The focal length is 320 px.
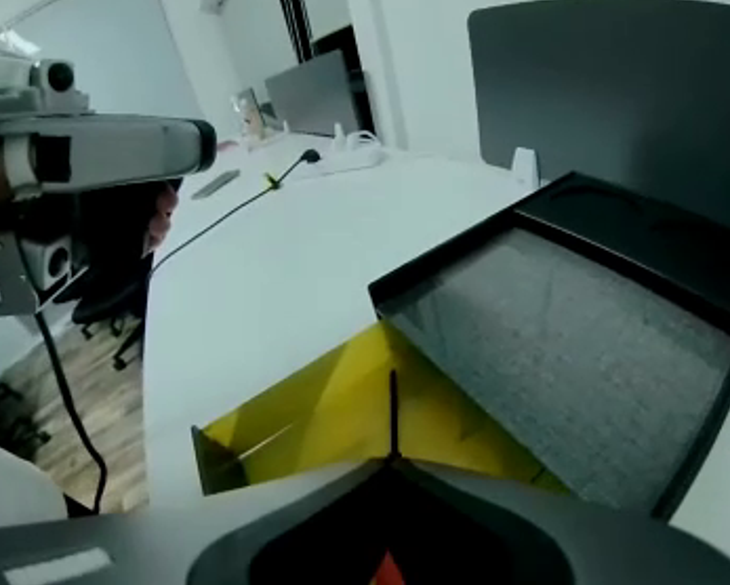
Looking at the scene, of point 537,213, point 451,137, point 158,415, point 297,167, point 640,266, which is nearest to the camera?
point 640,266

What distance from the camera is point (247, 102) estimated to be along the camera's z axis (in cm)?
123.0

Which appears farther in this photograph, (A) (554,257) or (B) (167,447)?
(B) (167,447)

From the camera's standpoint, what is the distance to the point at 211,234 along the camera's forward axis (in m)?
0.597

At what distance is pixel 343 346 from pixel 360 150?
58.4cm

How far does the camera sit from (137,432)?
123.6 cm

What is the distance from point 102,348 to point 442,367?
2.536 meters

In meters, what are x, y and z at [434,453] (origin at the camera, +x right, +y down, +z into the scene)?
(0.044, 0.104, 0.187)

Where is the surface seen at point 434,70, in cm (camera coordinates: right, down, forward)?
(14.3, -48.2, 60.2)

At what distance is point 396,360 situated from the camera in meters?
0.247

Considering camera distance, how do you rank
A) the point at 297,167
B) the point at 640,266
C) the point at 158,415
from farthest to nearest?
the point at 297,167, the point at 158,415, the point at 640,266

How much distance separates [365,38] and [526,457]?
0.912 meters

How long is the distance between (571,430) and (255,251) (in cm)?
46.5

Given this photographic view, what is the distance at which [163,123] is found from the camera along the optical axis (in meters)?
0.115

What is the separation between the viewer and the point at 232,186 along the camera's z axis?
2.824 feet

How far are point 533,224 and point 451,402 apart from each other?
157mm

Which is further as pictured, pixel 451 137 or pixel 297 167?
pixel 297 167

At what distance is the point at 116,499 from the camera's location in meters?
0.993

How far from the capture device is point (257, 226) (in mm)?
561

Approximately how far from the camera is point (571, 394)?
13.6cm

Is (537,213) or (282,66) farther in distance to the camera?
(282,66)

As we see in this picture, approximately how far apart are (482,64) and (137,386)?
192.9 centimetres

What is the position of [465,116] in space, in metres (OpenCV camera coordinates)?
(0.207, -0.372, 0.603)
